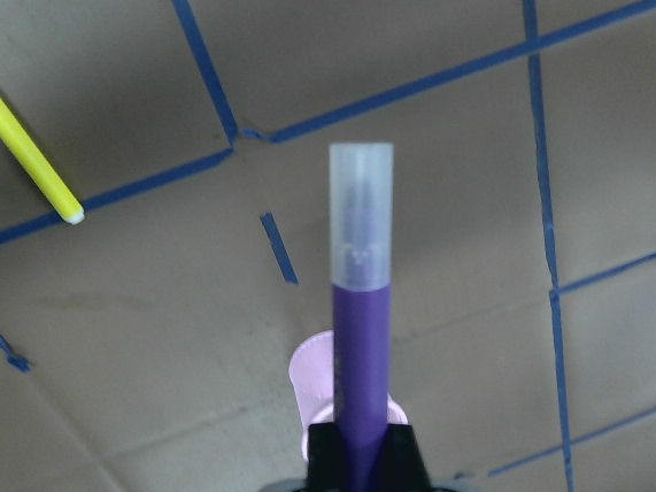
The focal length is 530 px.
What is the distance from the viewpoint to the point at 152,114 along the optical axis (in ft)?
1.245

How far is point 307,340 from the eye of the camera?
495 mm

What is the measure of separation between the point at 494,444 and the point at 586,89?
0.405 m

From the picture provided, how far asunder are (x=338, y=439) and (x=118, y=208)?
12.49 inches

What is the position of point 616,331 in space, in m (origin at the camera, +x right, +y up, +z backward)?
(0.313, -0.093, -0.575)

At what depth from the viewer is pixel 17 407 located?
46.5cm

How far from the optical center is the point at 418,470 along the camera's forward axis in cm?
12.7

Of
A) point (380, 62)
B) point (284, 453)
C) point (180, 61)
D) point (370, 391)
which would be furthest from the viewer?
point (284, 453)

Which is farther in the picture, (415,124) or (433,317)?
(433,317)

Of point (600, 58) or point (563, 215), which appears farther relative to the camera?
point (563, 215)

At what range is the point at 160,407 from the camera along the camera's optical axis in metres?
0.496

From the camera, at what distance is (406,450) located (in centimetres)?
13.8

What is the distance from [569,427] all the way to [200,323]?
0.461 metres

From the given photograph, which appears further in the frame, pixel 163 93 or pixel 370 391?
pixel 163 93

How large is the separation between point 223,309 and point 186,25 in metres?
0.228

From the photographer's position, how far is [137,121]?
379mm

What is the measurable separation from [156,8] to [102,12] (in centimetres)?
3.4

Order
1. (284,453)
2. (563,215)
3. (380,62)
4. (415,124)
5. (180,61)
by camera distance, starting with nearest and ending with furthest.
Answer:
(180,61) < (380,62) < (415,124) < (563,215) < (284,453)

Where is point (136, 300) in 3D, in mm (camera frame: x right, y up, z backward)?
(-160, -46, -441)

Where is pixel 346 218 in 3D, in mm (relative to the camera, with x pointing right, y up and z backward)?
(5, 7, -132)

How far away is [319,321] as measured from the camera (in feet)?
1.606

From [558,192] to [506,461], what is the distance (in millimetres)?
348

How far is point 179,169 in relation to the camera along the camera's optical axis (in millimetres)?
401
